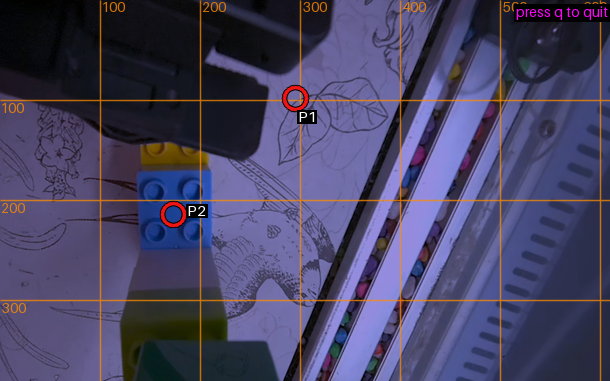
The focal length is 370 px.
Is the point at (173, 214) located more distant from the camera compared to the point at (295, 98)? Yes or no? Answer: No
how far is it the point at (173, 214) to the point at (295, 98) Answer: 10.2 cm
